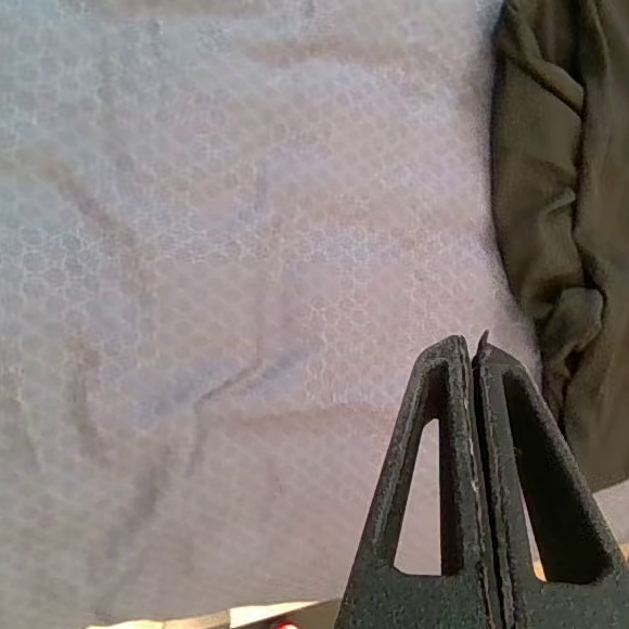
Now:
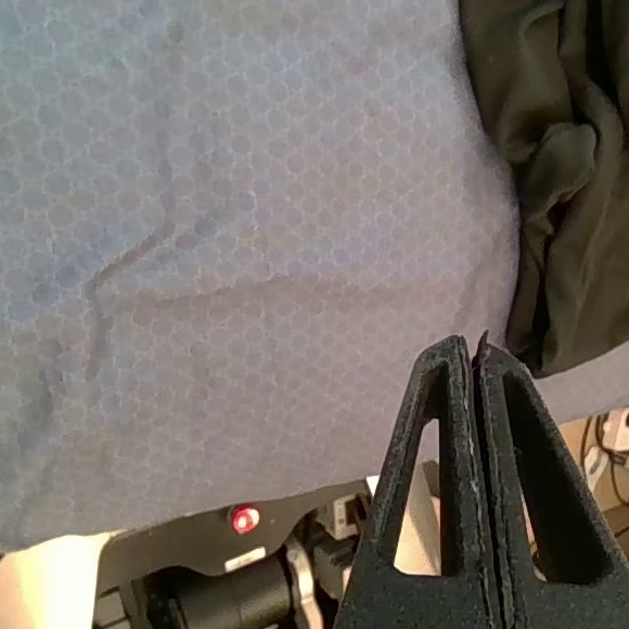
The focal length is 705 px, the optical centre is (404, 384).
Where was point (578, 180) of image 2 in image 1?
[588, 334]
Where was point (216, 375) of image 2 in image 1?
[284, 482]
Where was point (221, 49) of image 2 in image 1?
[309, 233]
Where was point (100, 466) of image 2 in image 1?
[184, 553]
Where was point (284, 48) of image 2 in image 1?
[355, 232]
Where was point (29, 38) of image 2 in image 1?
[177, 227]
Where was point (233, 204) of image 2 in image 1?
[309, 346]
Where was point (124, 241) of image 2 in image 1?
[225, 371]
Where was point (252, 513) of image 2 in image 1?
out of view
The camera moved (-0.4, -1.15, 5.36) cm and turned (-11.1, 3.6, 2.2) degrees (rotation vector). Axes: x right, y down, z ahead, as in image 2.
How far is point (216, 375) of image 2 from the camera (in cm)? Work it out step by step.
Match in image 1: (284, 482)
Lens distortion: small
With the camera's turn undone = (284, 482) rotated by (11.1, -3.6, -2.2) degrees = (240, 351)
Shift in x = 240 − 216 = 24 px
Pixels from centre = 240 − 404 = -164 px
Depth = (focal length × move right − pixels from centre × move ahead) / shift = (705 × (-0.4) − (-164) × 5.36) / 24 = (-282 − (-879.04)) / 24 = 597.04 / 24 = 24.9 cm
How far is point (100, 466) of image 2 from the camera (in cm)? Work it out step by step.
Match in image 1: (184, 553)
Lens distortion: small
With the camera's turn undone = (184, 553) rotated by (11.1, -3.6, -2.2) degrees = (145, 424)
Shift in x = 145 − 100 = 45 px
Pixels from centre = 145 − 404 = -259 px
Depth = (focal length × move right − pixels from centre × move ahead) / shift = (705 × (-0.4) − (-259) × 5.36) / 45 = (-282 − (-1388.24)) / 45 = 1106.24 / 45 = 24.6 cm
